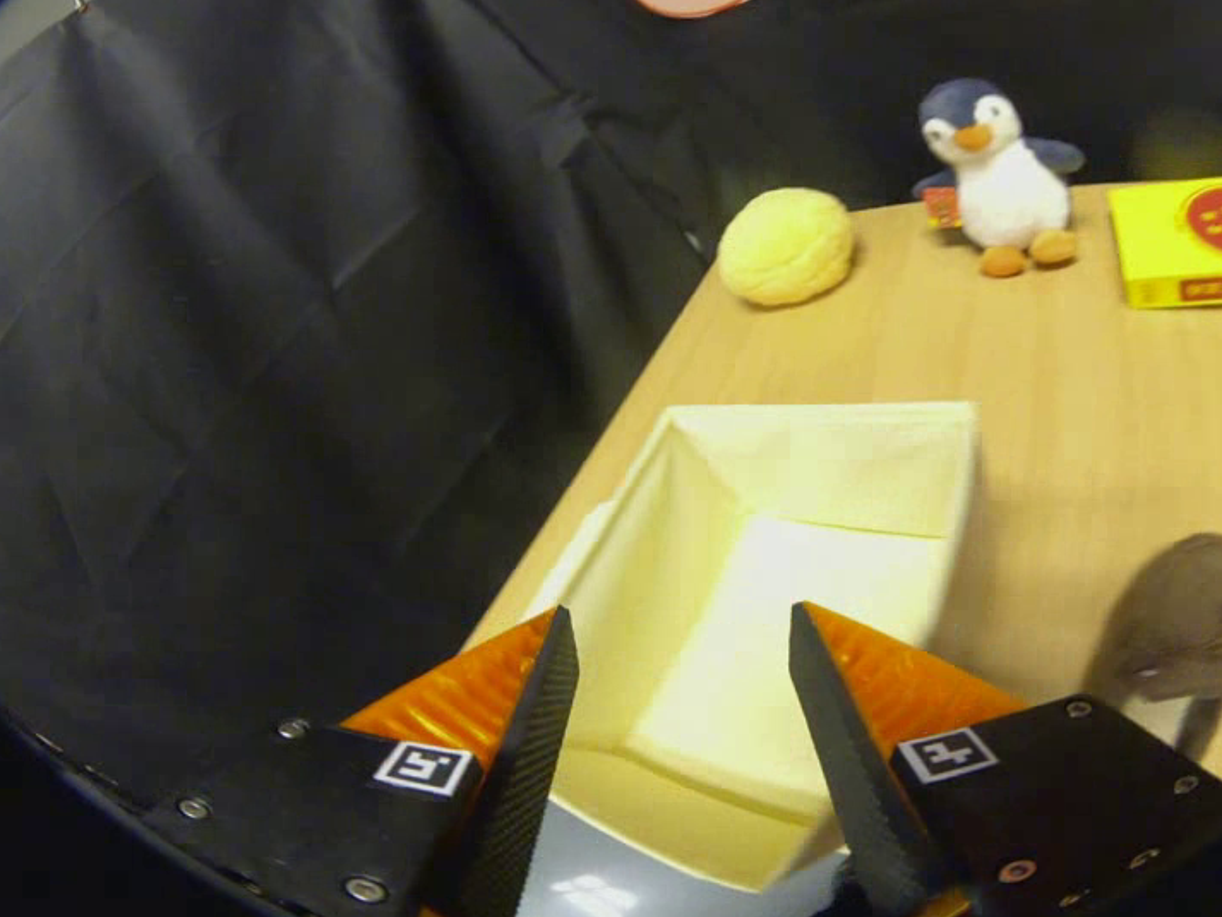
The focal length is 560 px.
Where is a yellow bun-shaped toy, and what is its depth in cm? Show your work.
Position in the image: (785, 240)
Endpoints: (718, 247), (852, 247)
Size in pixels = 852 - 718 = 134 px
Actual size ≈ 15.2 cm
Distance from the camera = focal length × actual size / size in pixels = 560 × 15.2 / 134 = 63.5 cm
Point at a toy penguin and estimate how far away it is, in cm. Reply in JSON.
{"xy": [1015, 197], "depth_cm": 44.9}
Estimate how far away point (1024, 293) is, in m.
0.468
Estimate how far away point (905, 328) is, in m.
0.530
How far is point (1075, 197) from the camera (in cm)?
50.1
